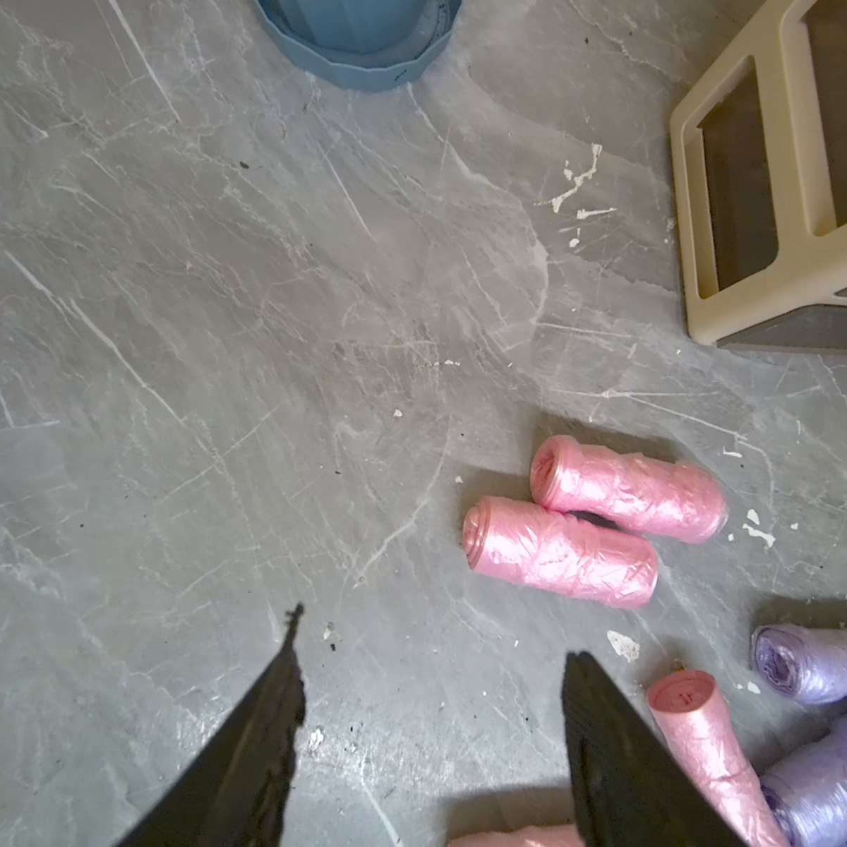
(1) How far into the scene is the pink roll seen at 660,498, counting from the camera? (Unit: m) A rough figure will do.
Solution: 0.25 meters
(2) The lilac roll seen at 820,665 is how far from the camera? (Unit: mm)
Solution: 255 millimeters
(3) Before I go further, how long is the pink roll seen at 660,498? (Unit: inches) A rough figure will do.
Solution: 4 inches
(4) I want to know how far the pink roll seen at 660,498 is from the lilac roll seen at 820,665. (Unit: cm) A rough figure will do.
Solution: 12 centimeters
